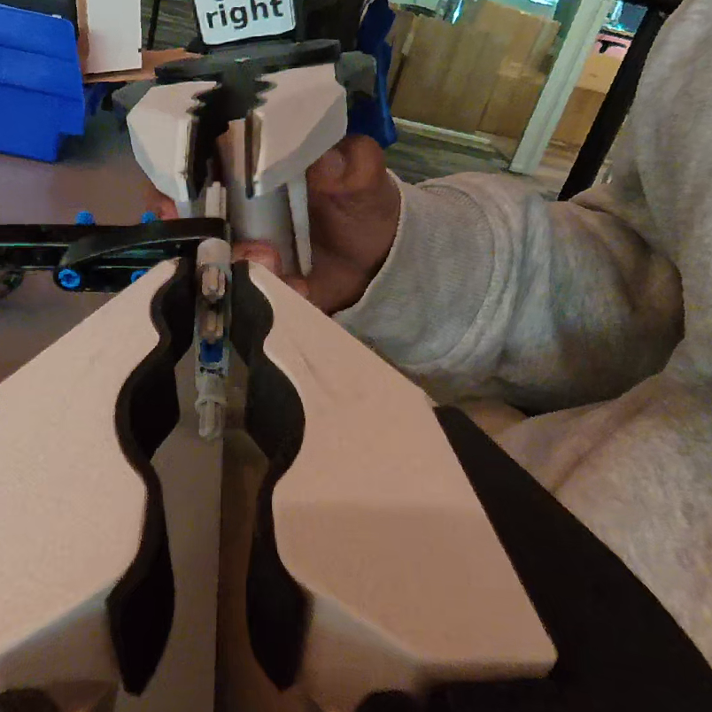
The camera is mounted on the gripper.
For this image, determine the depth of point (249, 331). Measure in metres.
Roughly 0.124 metres.
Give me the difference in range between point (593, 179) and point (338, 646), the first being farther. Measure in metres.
Roughly 0.705 metres.
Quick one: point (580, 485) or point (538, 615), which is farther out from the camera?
Point (580, 485).
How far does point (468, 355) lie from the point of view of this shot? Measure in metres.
Roughly 0.348 metres.
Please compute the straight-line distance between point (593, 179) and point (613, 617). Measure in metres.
Roughly 0.757 metres.
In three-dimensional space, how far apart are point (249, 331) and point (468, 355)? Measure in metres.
Roughly 0.234 metres.
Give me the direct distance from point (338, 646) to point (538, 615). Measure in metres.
Roughly 0.019 metres.
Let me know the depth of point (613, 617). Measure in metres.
Roughly 0.075 metres.
